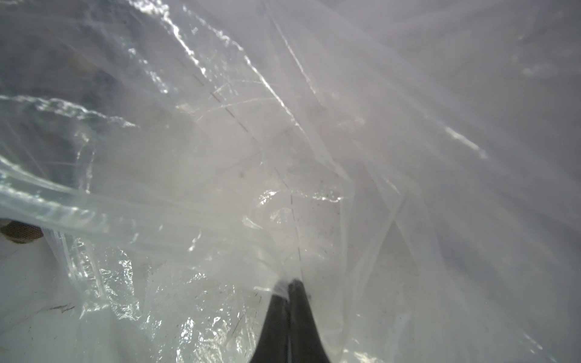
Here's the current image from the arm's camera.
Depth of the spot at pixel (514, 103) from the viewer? approximately 14.5 centimeters
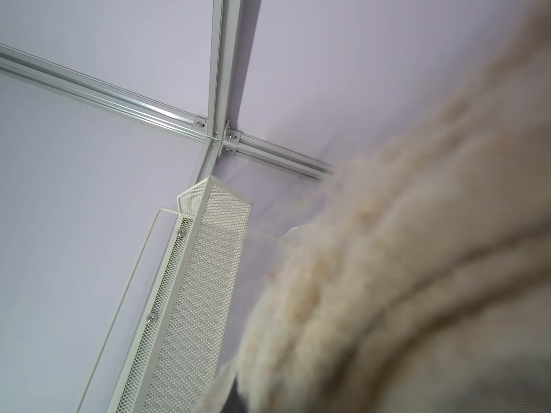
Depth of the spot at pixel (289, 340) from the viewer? approximately 8.1 centimeters
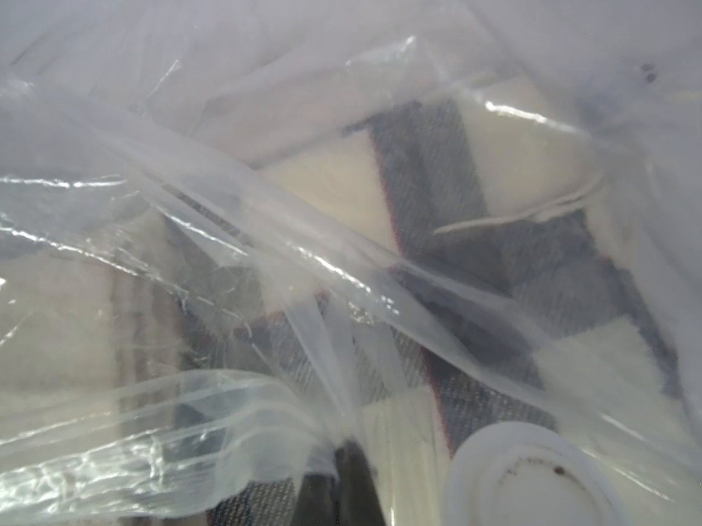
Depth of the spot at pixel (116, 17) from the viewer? approximately 25.6 centimeters
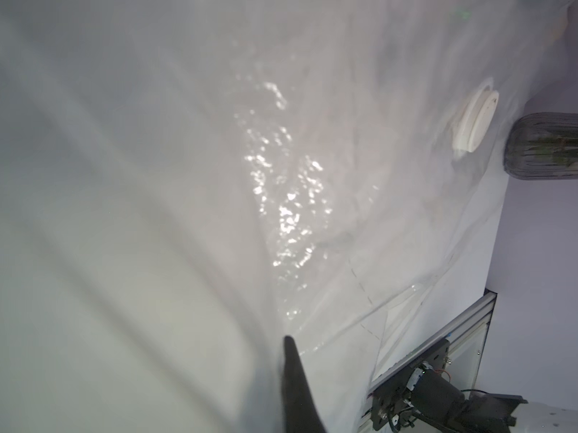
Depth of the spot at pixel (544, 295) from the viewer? approximately 50.8 centimeters
